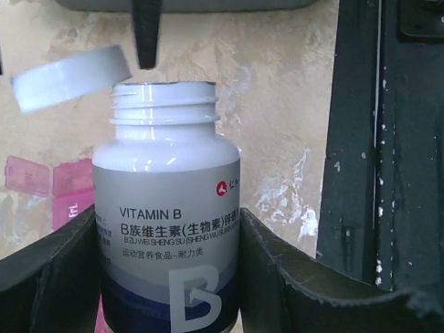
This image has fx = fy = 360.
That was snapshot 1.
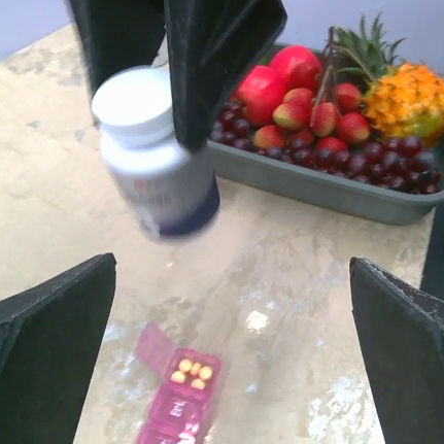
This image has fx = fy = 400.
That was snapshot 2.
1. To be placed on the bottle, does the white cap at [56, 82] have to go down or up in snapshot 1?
Down.
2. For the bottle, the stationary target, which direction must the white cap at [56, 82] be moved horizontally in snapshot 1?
Right.
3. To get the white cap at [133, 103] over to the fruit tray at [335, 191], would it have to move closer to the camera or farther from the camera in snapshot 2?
Farther.
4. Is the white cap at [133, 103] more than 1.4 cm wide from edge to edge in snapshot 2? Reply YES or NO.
YES.
